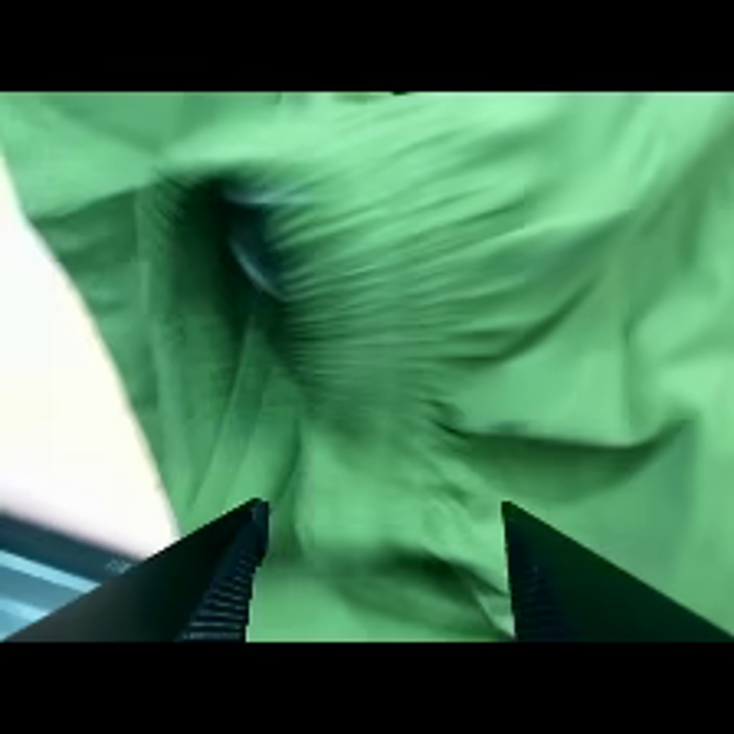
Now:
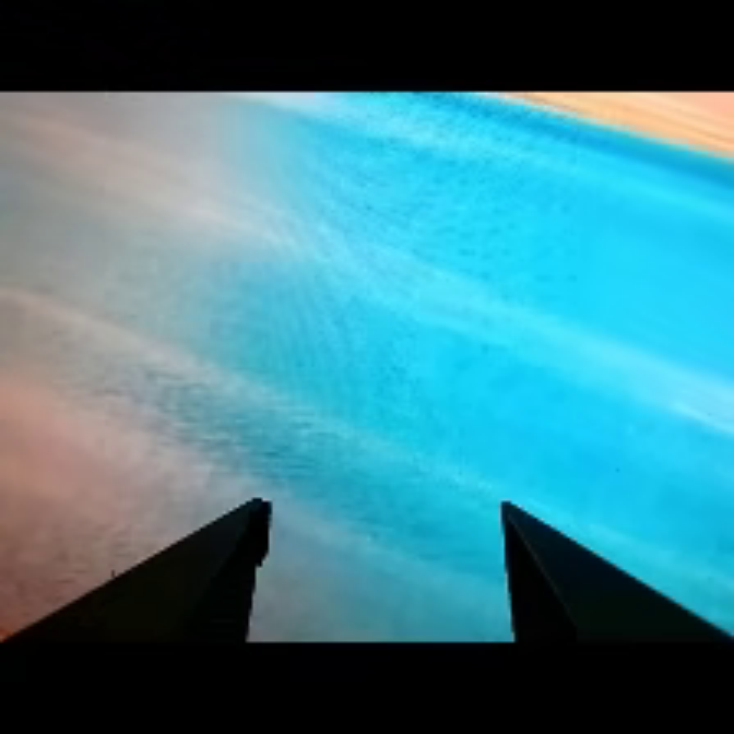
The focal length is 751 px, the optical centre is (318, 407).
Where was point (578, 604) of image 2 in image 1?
on the gripper
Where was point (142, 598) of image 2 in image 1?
on the gripper
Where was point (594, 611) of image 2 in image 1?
on the gripper
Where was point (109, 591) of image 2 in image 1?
on the gripper
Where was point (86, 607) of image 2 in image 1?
on the gripper
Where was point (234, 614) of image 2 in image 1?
on the gripper
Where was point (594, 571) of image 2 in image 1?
on the gripper
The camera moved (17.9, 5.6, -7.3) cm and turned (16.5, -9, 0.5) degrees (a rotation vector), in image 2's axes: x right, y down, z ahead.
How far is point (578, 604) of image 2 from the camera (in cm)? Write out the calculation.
Same point in image 1: it moves with the camera, so can't triangulate
Estimated depth ≈ 11.7 cm
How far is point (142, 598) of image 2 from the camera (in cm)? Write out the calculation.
Same point in image 1: it moves with the camera, so can't triangulate
Estimated depth ≈ 11.6 cm
